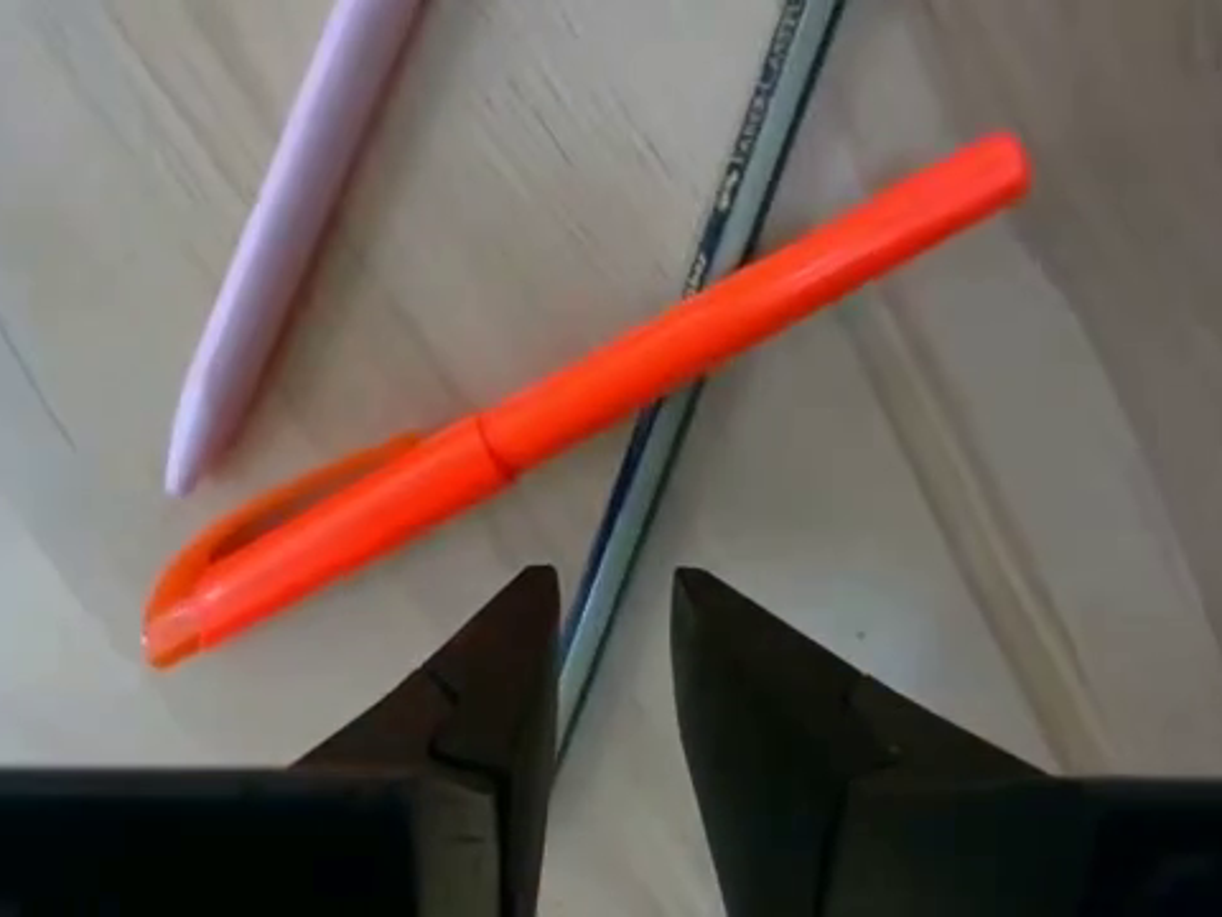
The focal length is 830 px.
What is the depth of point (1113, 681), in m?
0.138
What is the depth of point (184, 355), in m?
0.123
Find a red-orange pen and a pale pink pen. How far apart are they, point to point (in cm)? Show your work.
Red-orange pen: pixel (449, 469), depth ~ 11.5 cm
Pale pink pen: pixel (273, 271), depth ~ 11.8 cm
Offset across the image ~ 3.8 cm
Depth offset = 11.8 - 11.5 = 0.3 cm
Total distance = sqrt(offset across the image**2 + depth offset**2) = sqrt(3.8**2 + 0.3**2) = 3.8 cm
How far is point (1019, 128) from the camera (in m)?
0.117
